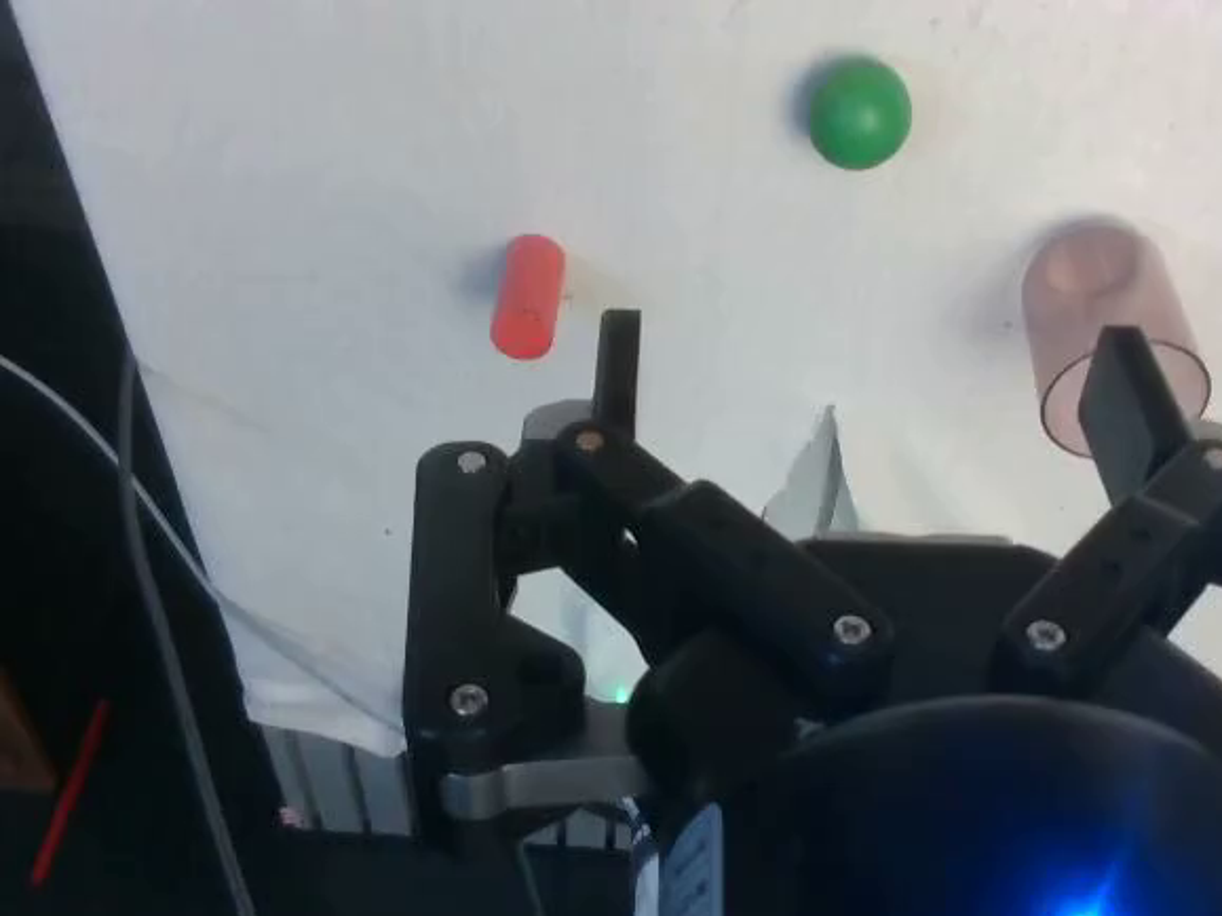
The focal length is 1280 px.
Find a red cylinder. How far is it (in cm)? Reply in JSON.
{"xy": [528, 296], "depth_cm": 58.3}
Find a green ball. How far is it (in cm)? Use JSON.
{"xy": [860, 110], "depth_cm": 51.8}
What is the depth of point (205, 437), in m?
0.74
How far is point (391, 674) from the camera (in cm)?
91.0
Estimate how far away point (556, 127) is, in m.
0.57
